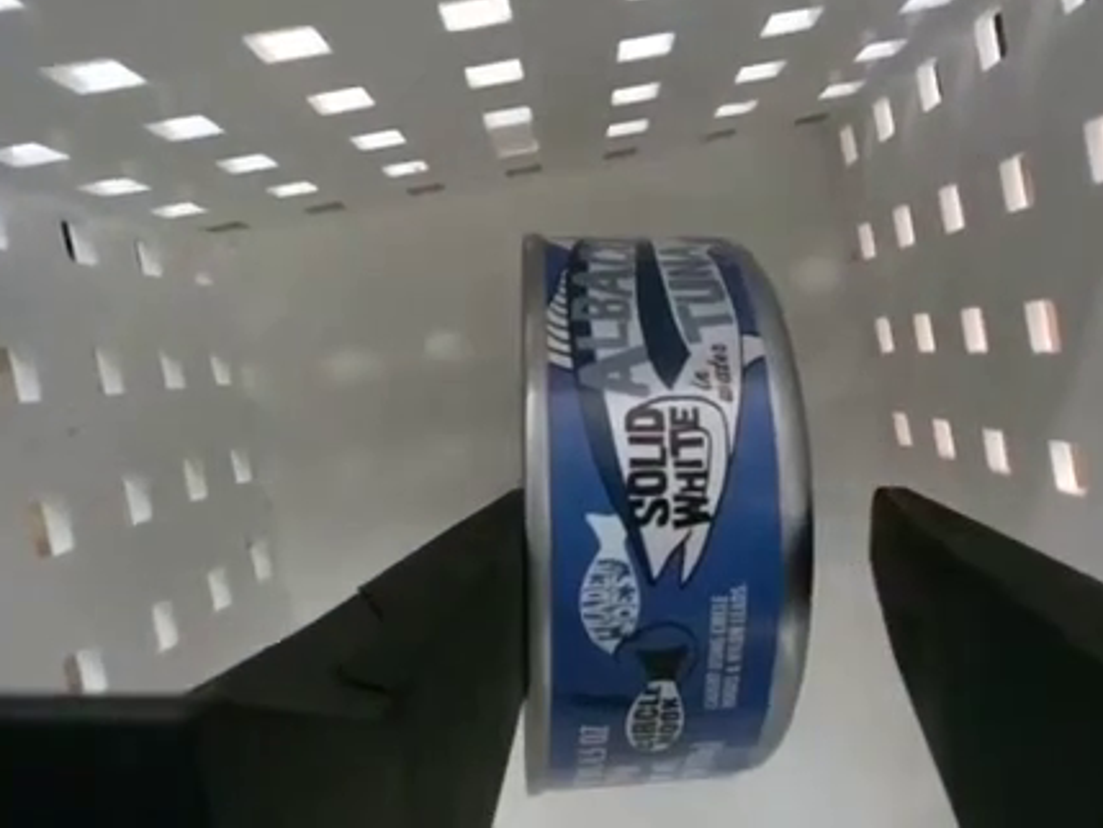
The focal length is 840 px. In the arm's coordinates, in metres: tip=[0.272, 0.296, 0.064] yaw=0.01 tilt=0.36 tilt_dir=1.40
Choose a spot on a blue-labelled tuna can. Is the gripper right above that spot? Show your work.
Blue-labelled tuna can: at (667, 428)
Spot straight below the gripper: (713, 517)
Offset right in the image: about -0.008 m
Offset up in the image: about 0.013 m
Image right, in the arm's axes = (cos(yaw), sin(yaw)) = (cos(0.01), sin(0.01)) = (1.000, 0.010)
Image up, in the arm's axes = (-sin(yaw), cos(yaw)) = (-0.010, 1.000)
Move = offset right * image right + offset up * image up = -0.008 * (1.000, 0.010) + 0.013 * (-0.010, 1.000) = (-0.008, 0.013) m
Goal = tip + move = (0.272, 0.296) + (-0.008, 0.013) = (0.264, 0.309) m
Length of the move = sqrt((-0.008)^2 + 0.013^2) = 0.015 m
Lined up (within 0.02 m)? 0.015 < 0.02, so yes
